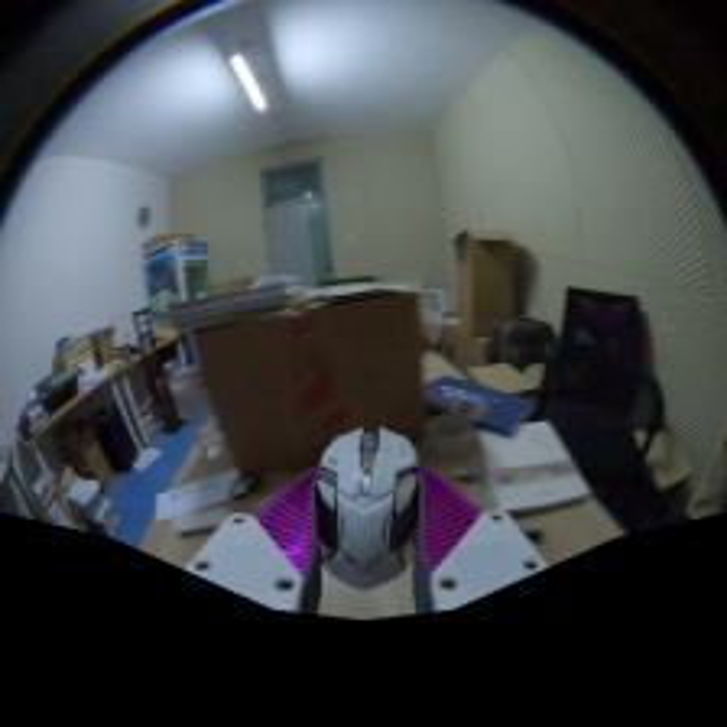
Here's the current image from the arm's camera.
depth at pixel 462,144 (centimetres)	230.8
depth reading for pixel 537,527 (centimetres)	31.2
depth reading for pixel 287,345 (centimetres)	46.3
pixel 261,384 or pixel 150,468 farther away	pixel 150,468
depth of pixel 417,365 (centimetres)	53.7
